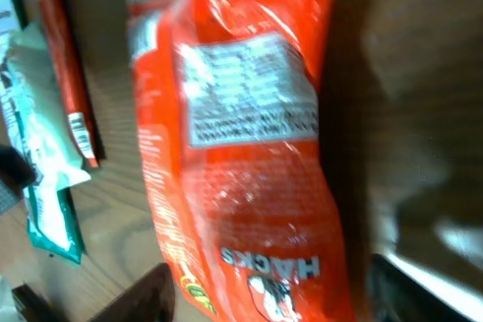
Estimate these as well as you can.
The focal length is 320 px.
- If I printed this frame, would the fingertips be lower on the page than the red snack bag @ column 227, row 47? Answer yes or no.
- Yes
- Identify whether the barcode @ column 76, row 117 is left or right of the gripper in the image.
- Left
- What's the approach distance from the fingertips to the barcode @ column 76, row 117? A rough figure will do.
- 15 cm
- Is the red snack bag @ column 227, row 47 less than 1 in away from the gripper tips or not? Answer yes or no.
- No
